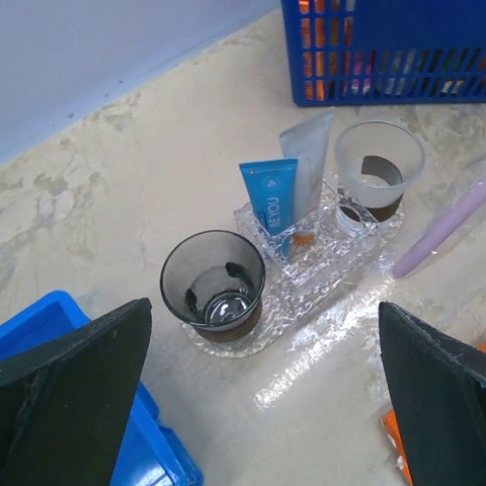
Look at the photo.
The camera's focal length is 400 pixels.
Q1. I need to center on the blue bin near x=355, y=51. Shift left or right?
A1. right

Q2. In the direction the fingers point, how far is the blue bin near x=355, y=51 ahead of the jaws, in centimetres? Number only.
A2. 39

